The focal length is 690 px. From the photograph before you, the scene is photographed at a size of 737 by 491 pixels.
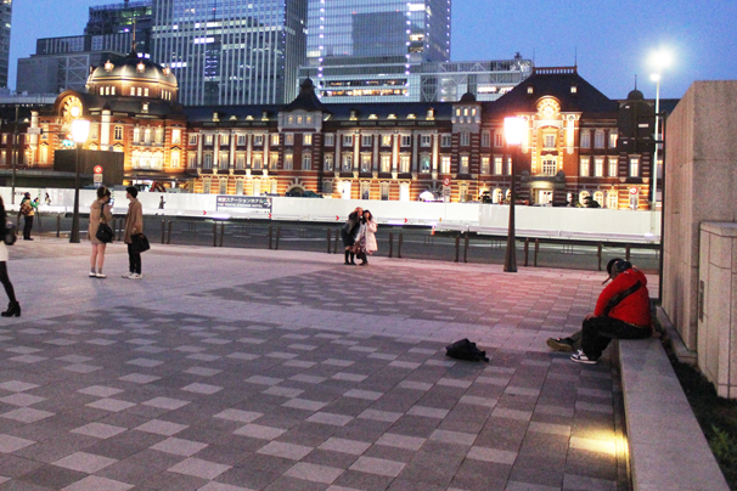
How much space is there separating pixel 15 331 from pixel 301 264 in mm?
10426

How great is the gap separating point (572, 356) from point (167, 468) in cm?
524

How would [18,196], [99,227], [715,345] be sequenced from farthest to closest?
[18,196] → [99,227] → [715,345]

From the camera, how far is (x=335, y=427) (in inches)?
217

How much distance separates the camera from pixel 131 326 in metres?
9.32

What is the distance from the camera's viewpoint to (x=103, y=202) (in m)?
13.6

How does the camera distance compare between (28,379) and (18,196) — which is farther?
(18,196)

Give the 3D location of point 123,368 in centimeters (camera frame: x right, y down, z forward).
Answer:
(-251, 126, 709)

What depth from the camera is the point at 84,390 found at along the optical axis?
6.24 meters

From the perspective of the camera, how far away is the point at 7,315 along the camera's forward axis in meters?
9.58

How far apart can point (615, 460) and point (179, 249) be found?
1949 cm

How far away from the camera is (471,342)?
8.60 m

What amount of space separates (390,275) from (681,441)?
12.6m

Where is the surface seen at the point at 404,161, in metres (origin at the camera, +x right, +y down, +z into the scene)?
(4.13, -9.73, 79.75)

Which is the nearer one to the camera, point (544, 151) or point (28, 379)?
point (28, 379)

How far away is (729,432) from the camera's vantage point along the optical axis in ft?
16.4

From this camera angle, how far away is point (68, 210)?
48312 mm

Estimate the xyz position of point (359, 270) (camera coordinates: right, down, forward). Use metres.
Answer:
(-0.23, 0.64, 17.78)

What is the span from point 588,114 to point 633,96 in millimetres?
5368

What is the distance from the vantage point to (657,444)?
172 inches

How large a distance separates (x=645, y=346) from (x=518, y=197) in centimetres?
6550

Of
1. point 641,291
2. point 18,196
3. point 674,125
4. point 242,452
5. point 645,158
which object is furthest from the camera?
point 645,158

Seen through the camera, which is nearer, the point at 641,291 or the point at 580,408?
the point at 580,408
